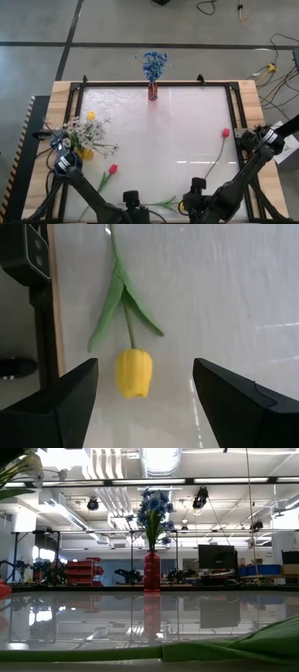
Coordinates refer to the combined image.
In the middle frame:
A gripper closing on the yellow tulip at [132, 372] needs an opening of about 3.3 centimetres.
The depth at the yellow tulip at [132, 372] is 17.8 centimetres.
